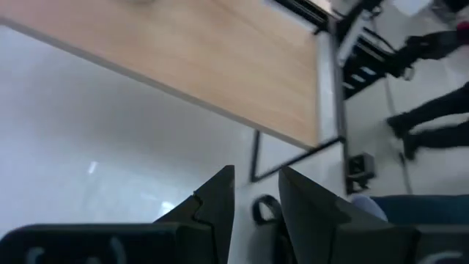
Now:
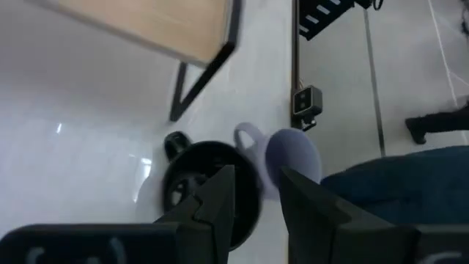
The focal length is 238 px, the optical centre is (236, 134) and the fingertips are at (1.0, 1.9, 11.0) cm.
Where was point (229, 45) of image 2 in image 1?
[340, 138]
